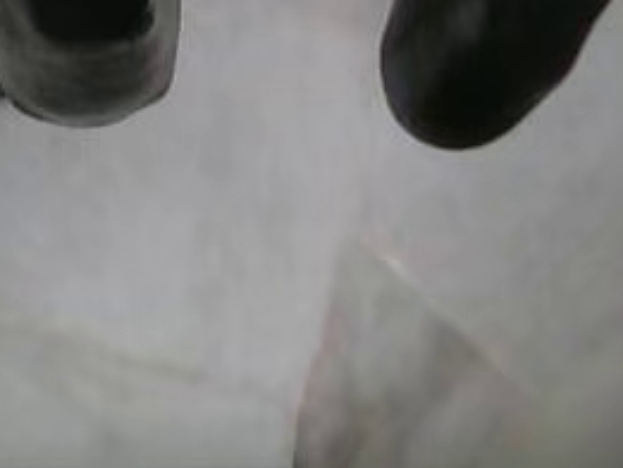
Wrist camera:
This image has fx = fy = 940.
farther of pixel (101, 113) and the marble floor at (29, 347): The marble floor at (29, 347)
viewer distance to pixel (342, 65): 62.9 cm
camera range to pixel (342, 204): 63.6 cm
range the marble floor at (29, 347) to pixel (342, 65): 27.7 cm
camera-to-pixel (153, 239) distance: 61.4 cm
